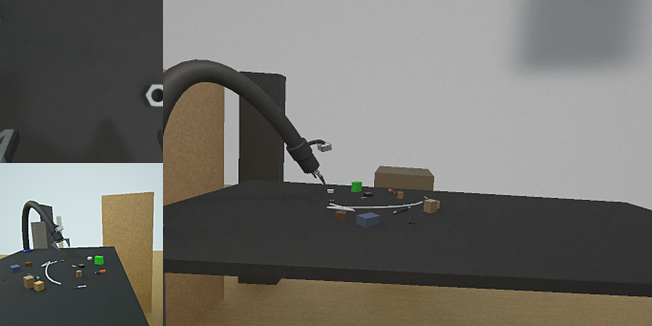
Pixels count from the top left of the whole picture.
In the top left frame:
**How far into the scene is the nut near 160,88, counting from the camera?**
17.6 cm

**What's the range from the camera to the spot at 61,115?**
19.8 cm

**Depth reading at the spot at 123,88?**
19.1 cm

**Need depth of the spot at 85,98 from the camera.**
19.6 cm

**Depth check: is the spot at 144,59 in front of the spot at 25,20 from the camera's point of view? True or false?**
True

